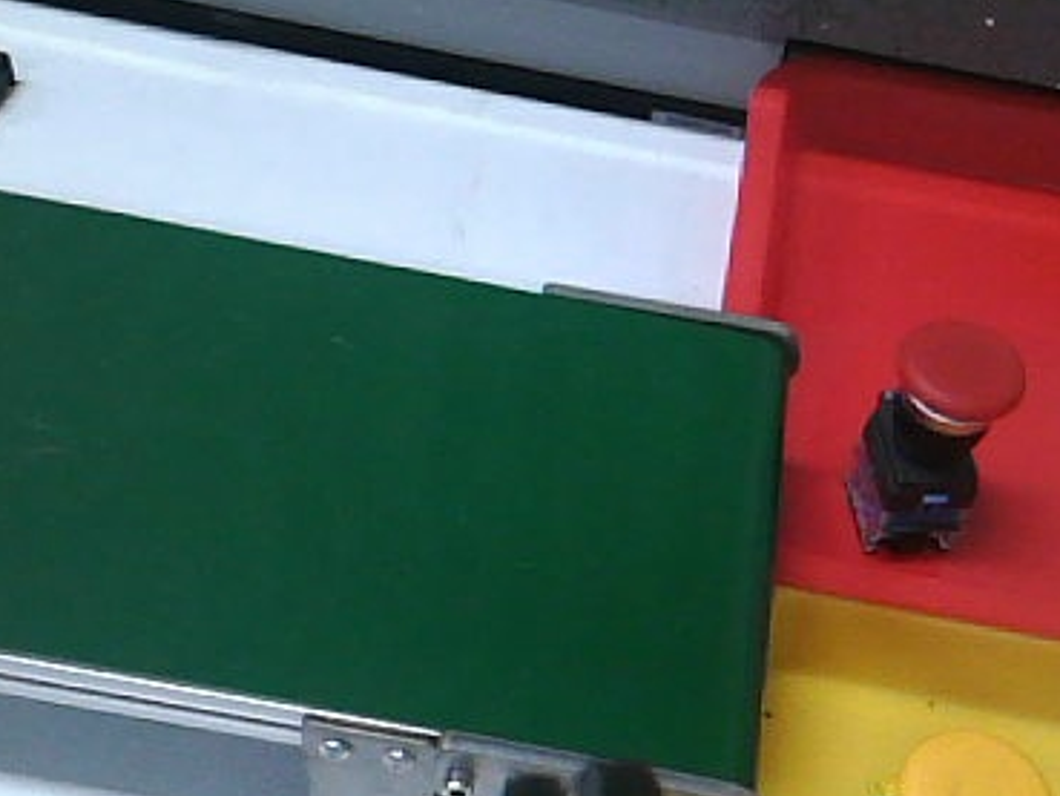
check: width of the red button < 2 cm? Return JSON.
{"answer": false}

